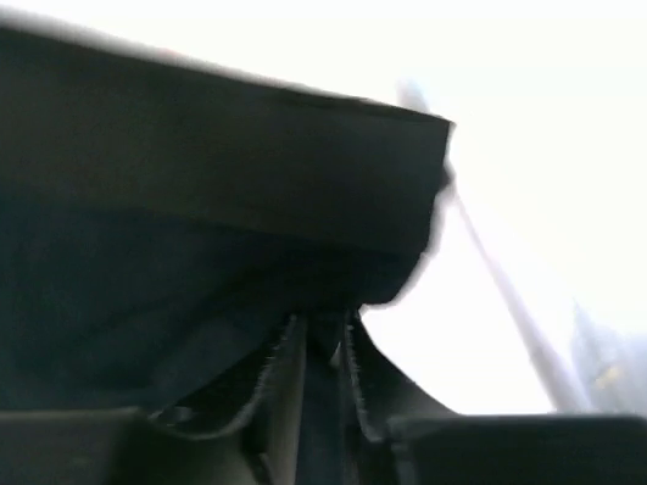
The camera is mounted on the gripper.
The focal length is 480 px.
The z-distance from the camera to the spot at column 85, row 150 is 14.5 cm.
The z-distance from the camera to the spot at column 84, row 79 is 13.7 cm.
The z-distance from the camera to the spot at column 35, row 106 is 14.1 cm.
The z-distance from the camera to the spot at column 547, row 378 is 16.6 cm.
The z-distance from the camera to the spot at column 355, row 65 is 12.9 cm.
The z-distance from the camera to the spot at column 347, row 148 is 13.9 cm.
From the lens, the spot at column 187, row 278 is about 16.2 cm away.
